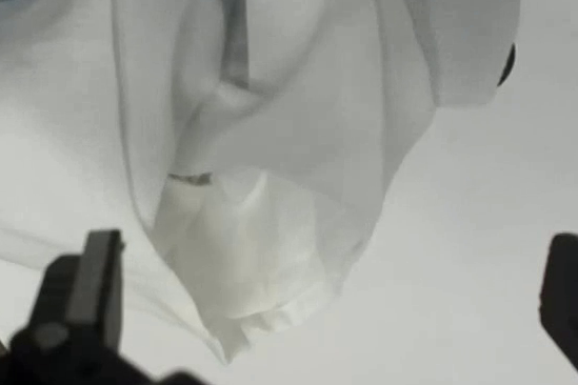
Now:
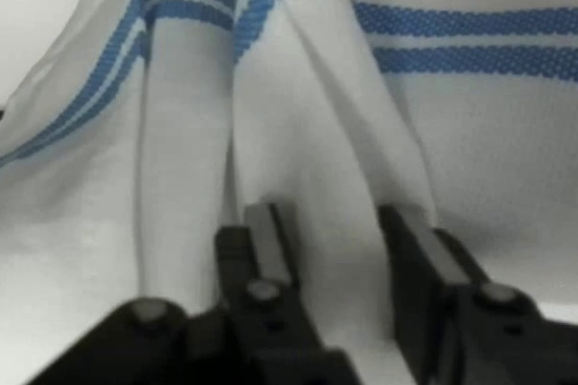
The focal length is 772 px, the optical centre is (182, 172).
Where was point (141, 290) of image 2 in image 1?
[120, 92]
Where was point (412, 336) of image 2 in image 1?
on the gripper
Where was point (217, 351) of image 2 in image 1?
on the gripper
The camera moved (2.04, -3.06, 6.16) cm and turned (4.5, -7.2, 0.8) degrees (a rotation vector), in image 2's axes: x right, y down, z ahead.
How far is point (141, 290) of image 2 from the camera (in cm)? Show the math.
Same point in image 1: (120, 92)
Lens distortion: small
Without the rotation = (120, 92) rotated by (-4.5, 7.2, -0.8) degrees = (217, 153)
Parallax in y = 153 - 290 = -137 px
Pixels from centre = 153 - 172 = -19 px
Depth = (focal length × move down - pixels from centre × move ahead) / parallax = (772 × (-3.06) - (-19) × 6.16) / (-137) = (-2362.32 - (-117.04)) / (-137) = -2245.28 / (-137) = 16.4 cm
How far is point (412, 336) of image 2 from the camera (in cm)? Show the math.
Same point in image 1: it moves with the camera, so can't triangulate
Depth by eye ≈ 14.6 cm
